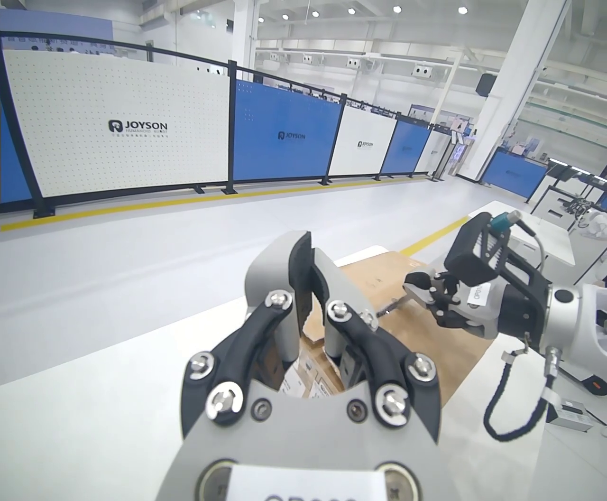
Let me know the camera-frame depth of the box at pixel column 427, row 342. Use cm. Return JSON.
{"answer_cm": 31.0}

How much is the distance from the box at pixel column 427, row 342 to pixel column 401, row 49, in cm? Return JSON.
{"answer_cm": 739.5}

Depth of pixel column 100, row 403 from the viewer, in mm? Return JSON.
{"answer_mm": 297}

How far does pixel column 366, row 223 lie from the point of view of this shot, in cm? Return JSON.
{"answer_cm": 251.6}

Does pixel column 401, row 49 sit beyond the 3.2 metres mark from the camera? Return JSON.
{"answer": true}

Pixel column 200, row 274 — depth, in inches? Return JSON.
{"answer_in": 54.1}

